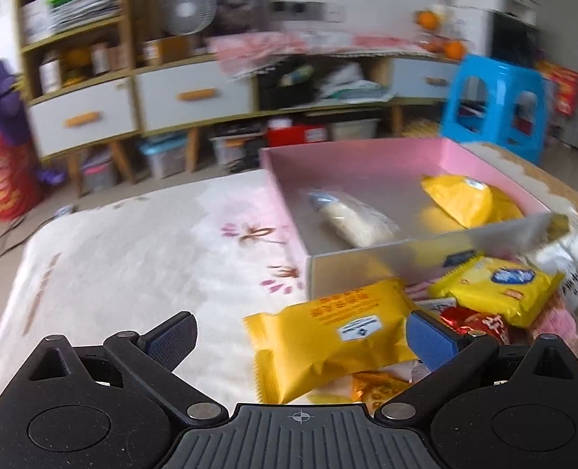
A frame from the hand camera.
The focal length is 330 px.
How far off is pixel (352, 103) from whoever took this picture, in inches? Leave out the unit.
44.2
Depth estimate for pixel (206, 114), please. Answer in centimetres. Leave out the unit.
102.0
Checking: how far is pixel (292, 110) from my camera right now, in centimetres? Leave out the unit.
110.4
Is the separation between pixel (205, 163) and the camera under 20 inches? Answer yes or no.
No
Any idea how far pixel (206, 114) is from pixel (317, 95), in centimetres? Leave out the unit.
39.6
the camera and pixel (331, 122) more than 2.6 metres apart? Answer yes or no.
No
